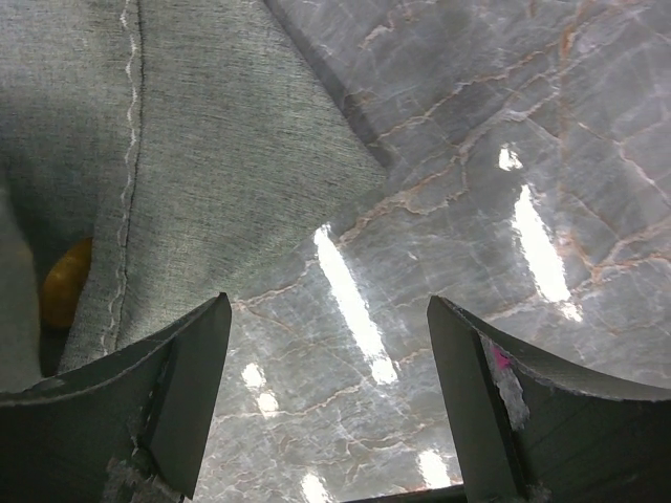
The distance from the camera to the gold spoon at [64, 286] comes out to twenty-four centimetres.
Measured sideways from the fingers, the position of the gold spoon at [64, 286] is sixteen centimetres to the left.
